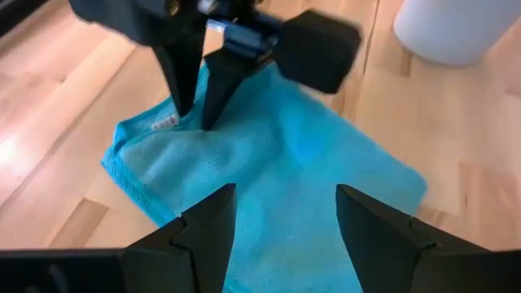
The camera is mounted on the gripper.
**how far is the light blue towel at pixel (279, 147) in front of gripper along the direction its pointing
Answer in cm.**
9.8 centimetres

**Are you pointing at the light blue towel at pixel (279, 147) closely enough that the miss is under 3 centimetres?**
yes

